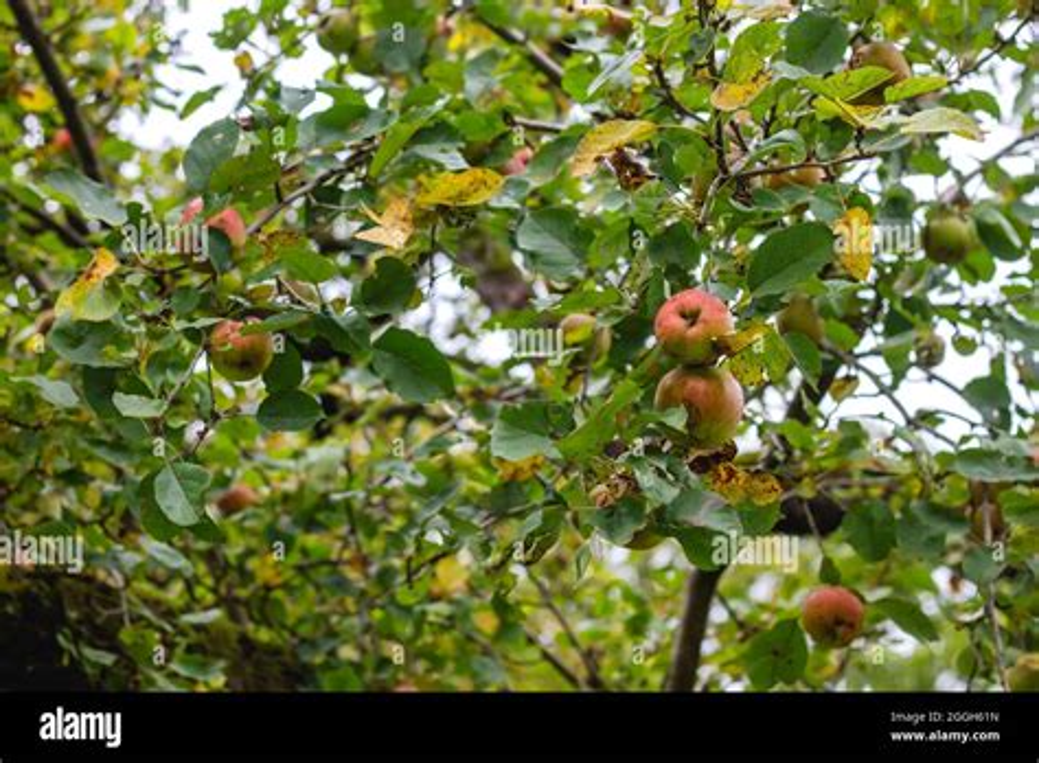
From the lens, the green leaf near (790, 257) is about 1.5 m away.
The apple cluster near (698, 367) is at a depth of 1.6 m.
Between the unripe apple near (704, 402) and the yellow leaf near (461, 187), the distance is 0.3 m.
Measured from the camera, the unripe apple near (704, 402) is 1.5 m away.
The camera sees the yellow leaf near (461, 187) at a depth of 1.7 m.
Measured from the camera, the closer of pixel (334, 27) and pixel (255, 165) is pixel (255, 165).
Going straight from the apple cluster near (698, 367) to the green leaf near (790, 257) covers 0.1 m.
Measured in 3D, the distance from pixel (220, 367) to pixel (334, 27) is 0.6 m.
